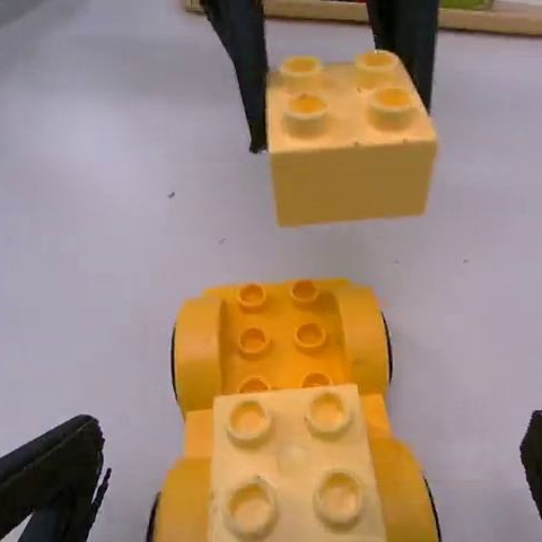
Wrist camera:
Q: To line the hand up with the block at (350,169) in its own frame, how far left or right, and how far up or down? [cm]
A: 0.6 cm to the right, 5.4 cm up
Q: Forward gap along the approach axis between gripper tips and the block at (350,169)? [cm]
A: roughly 1.5 cm
